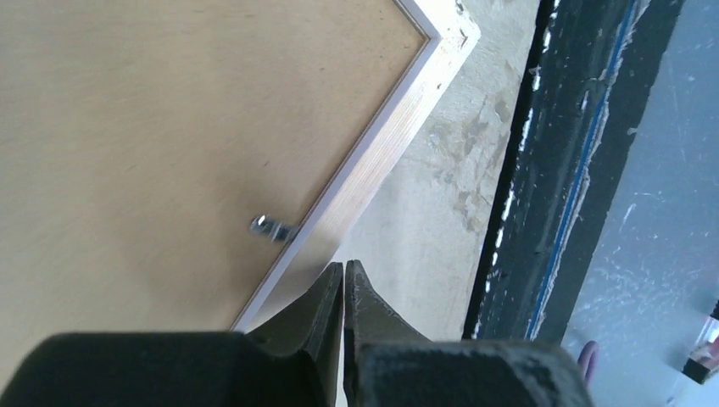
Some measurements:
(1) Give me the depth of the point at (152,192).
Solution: 4.6 in
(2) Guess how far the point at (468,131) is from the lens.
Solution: 7.3 in
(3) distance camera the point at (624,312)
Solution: 14.2 in
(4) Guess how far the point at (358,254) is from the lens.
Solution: 7.0 in
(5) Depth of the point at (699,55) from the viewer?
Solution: 10.0 in
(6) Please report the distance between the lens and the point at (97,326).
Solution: 4.8 in
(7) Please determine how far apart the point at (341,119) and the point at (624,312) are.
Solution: 14.7 in
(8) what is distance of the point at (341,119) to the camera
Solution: 5.5 in
